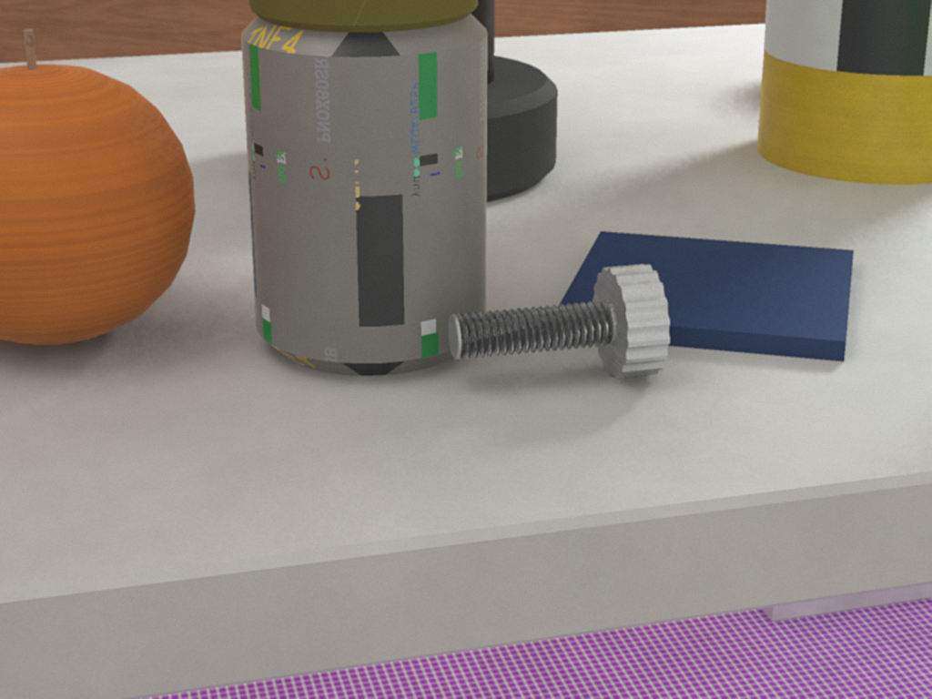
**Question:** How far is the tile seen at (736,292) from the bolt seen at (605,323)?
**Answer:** 6.7 centimeters

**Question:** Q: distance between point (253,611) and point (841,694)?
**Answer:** 152.4 centimeters

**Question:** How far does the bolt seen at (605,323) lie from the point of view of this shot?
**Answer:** 41.3 centimeters

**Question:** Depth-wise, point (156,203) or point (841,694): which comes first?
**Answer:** point (156,203)

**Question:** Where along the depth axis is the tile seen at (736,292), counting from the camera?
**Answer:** 46.4 centimeters

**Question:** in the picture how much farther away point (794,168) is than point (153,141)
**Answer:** 18.4 centimeters

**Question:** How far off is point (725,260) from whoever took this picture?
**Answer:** 49.1 centimeters

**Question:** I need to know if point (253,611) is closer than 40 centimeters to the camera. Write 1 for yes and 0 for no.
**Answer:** 1

